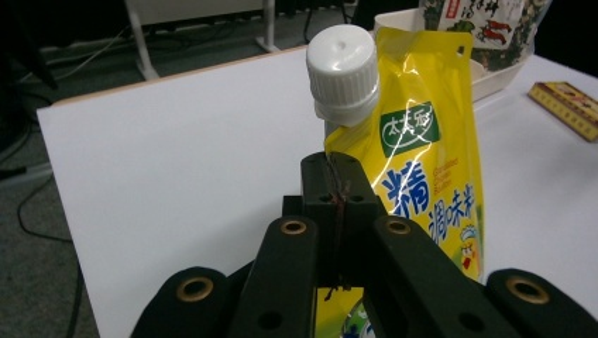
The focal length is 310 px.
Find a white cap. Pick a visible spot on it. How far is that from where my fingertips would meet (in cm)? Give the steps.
Where the fingertips would meet: pixel (325, 189), depth ≈ 11.4 cm
White cap: pixel (343, 66), depth ≈ 9.4 cm
Forward = object depth − fingertip depth = 9.4 − 11.4 = -2.0 cm
Right of the fingertips ≈ 0.4 cm
Down from the fingertips ≈ -3.9 cm
Straight-line distance = √(forward² + right² + down²) = √((-2.0)² + 0.4² + (-3.9)²) = 4.4 cm
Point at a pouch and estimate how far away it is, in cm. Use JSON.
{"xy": [423, 162], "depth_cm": 12.9}
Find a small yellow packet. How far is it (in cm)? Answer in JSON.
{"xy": [567, 107], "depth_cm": 42.3}
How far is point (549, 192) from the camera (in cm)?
32.4
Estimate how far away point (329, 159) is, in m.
0.108
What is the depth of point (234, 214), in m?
0.267
